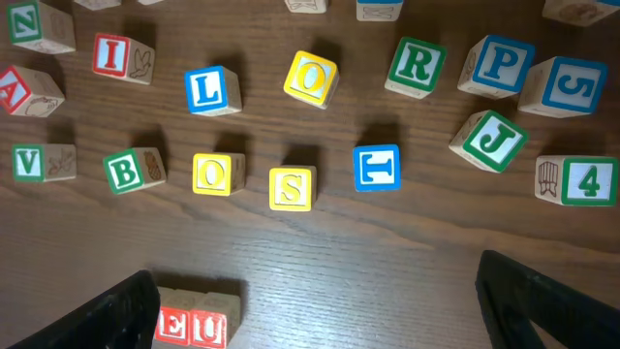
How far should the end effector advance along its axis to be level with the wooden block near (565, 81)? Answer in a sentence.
For the fingertips to be even with the wooden block near (565, 81), the arm must advance 12.4 cm.

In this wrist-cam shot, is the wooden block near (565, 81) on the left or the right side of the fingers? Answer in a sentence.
The side of the gripper that the wooden block near (565, 81) is on is the right.

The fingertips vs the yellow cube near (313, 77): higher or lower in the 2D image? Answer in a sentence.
The fingertips are lower in the 2D image.

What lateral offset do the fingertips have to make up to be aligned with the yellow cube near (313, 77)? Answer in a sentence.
The lateral shift required before the jaws line up with the yellow cube near (313, 77) is 0.3 cm to the right.

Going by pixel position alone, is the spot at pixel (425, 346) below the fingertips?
Yes.

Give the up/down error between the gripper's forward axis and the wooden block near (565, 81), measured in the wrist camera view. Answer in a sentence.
Looking through the wrist camera, the vertical separation between the gripper's forward line and the wooden block near (565, 81) is 4.3 cm up.

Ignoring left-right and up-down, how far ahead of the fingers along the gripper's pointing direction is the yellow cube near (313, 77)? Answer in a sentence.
Counting only the direction the gripper points, the yellow cube near (313, 77) is ahead of the jaw tips by 14.9 cm.

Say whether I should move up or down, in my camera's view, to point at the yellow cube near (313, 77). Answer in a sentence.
Judging by the wrist camera, the tool tip reaches alignment with the yellow cube near (313, 77) by moving up.

